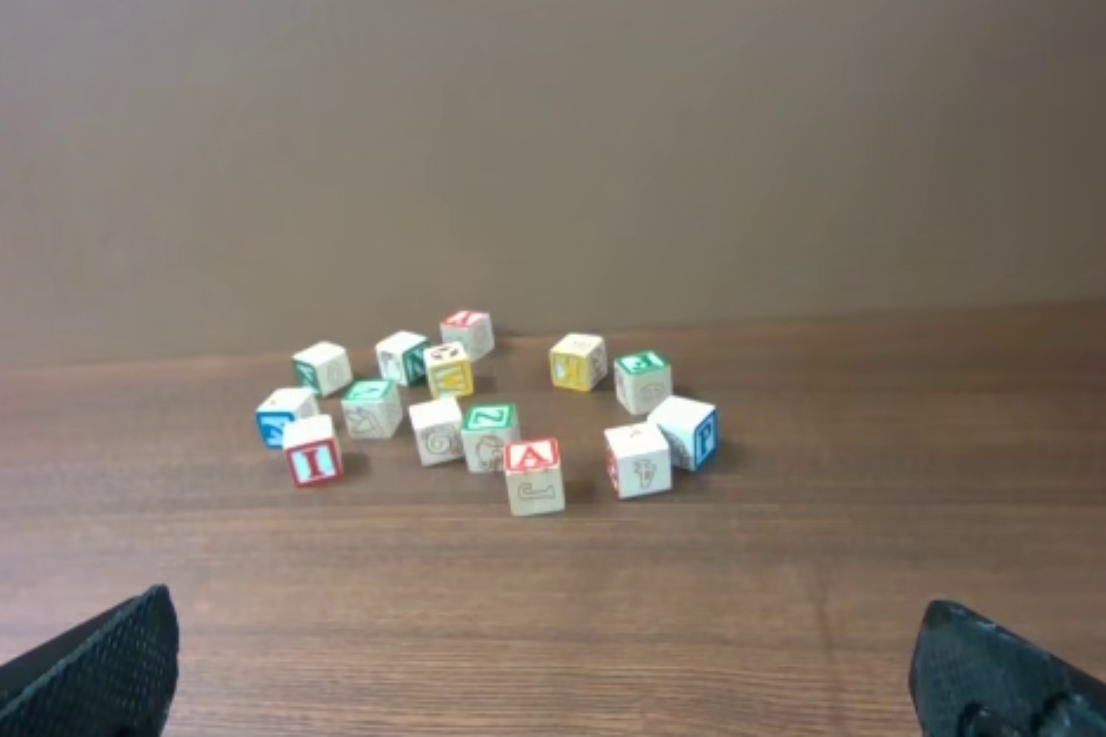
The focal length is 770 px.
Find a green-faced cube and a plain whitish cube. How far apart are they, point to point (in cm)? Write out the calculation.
Green-faced cube: pixel (492, 429), depth ≈ 45.6 cm
Plain whitish cube: pixel (638, 472), depth ≈ 41.9 cm
Gap across the image ≈ 8.5 cm
Depth gap = 45.6 - 41.9 = 3.7 cm
Straight-line distance = sqrt(gap across the image^2 + depth gap^2) = sqrt(8.5^2 + 3.7^2) = 9.3 cm
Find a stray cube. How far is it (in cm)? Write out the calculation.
Location: (685, 417)
Opposite edges: (671, 395), (707, 458)
Span in the image = sqrt((707 - 671)^2 + (458 - 395)^2) = 73 px
True span ≈ 4.3 cm
Distance = focal length * true span / span in the image = 770 * 4.3 / 73 = 45.4 cm
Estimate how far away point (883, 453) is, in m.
0.438
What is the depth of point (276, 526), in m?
0.441
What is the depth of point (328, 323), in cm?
66.3
